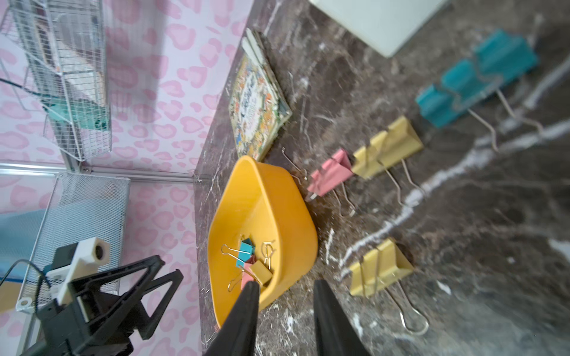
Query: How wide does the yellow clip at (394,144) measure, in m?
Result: 0.028 metres
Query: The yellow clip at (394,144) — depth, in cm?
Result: 14.7 centimetres
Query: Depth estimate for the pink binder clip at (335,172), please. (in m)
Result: 0.196 metres
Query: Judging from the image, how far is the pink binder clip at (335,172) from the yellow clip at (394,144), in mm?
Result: 61 millimetres
